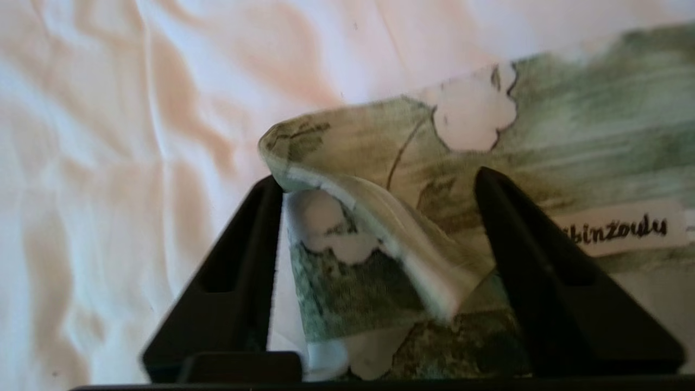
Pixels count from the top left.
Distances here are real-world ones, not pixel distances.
What's the distance between the spot at column 292, row 199 and the spot at column 500, row 209? No need to be exact.
approx. 6 cm
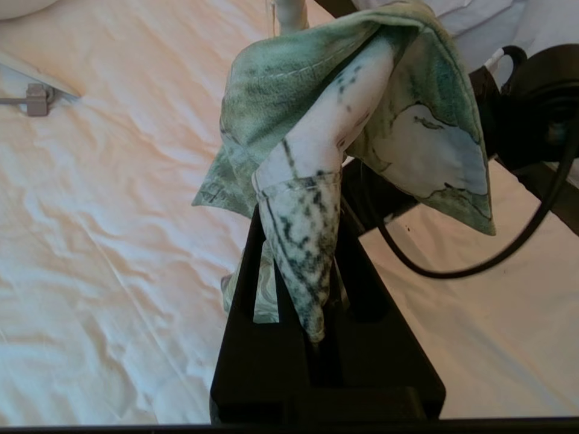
What's the distance between the spot at column 118, row 104 and the spot at column 502, row 291? No need to be exact.
approx. 59 cm
